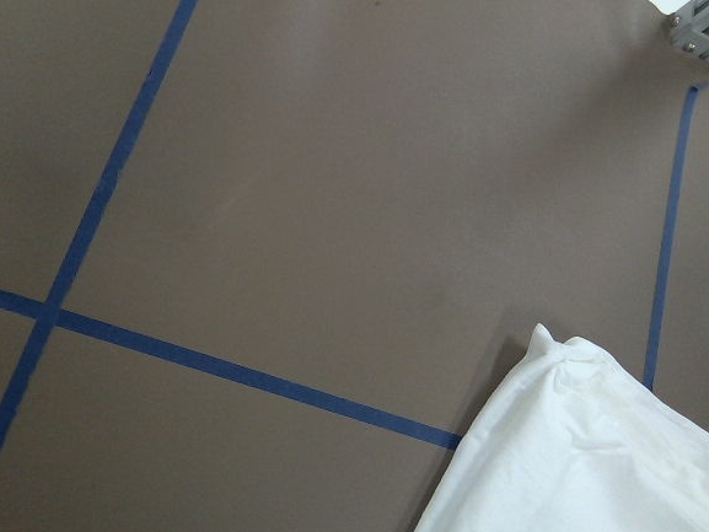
30 inches — is pixel 54,121 closer than that to the camera?
1: Yes 2: No
Answer: 1: Yes
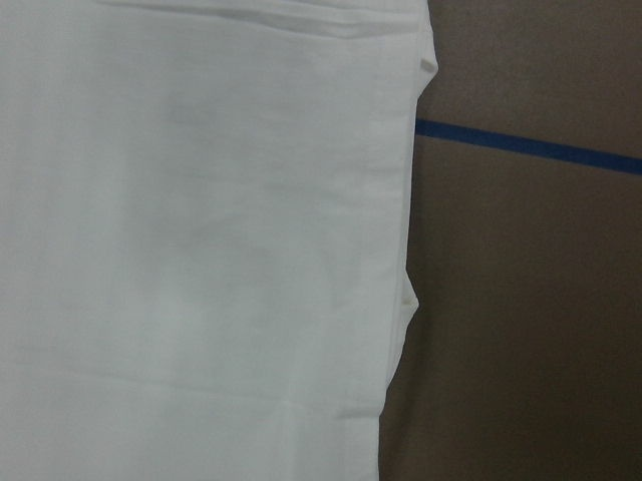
5 inches — is pixel 250,124 closer than that to the camera?
1: No 2: Yes
Answer: 1: No
